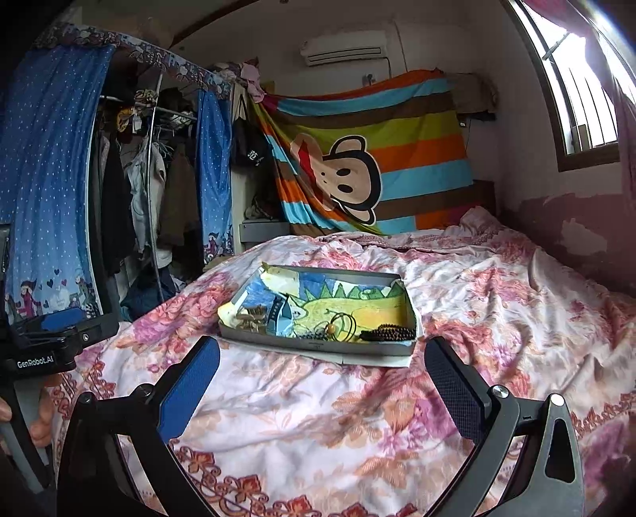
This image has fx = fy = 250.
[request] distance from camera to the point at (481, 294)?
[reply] 58.9 cm
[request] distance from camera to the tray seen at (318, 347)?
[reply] 38.4 cm
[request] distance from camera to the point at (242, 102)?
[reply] 142.2 cm
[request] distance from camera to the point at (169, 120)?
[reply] 101.3 cm
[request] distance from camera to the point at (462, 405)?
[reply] 6.5 cm
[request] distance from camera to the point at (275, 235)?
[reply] 154.0 cm
